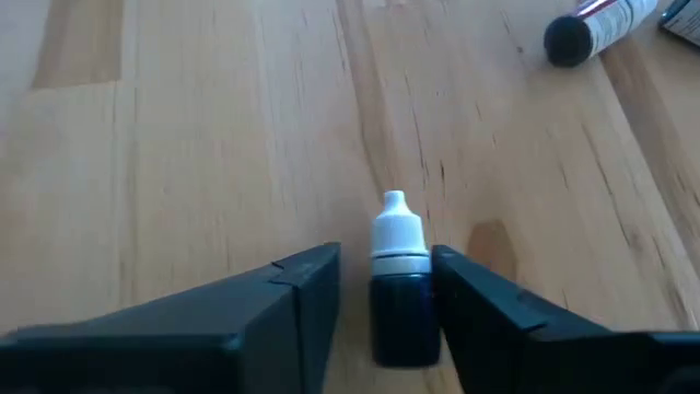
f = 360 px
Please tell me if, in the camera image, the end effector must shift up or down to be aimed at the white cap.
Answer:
Up.
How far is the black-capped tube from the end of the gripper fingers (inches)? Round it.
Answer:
~4 inches.
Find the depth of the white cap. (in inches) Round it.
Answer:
~4 inches.
